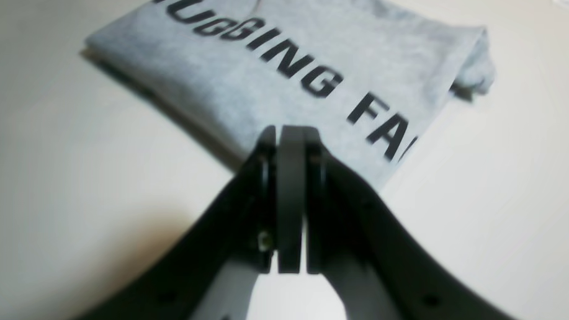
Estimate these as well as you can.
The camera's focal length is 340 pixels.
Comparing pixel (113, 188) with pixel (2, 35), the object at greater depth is pixel (2, 35).
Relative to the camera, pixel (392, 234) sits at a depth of 3 inches.
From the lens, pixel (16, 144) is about 8 inches away.
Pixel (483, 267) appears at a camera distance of 8 inches.
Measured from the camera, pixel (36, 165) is 8 inches away.
